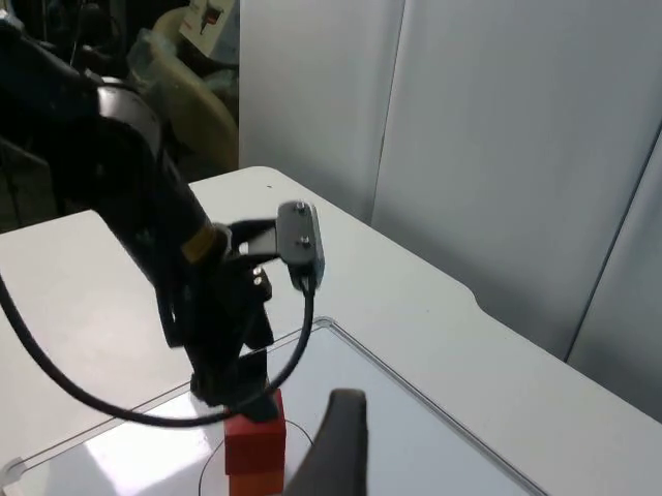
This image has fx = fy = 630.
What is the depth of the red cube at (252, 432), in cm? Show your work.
Actual size ≈ 4.8 cm
Opposite edges: (225, 433), (286, 431)
Size in pixels = √((286 - 225)² + (433 - 431)²) = 61 px
Distance = focal length · actual size / size in pixels = 630 · 4.8 / 61 = 49.6 cm
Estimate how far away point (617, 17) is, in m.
0.680
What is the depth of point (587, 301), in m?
0.819
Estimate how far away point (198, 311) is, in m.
0.418
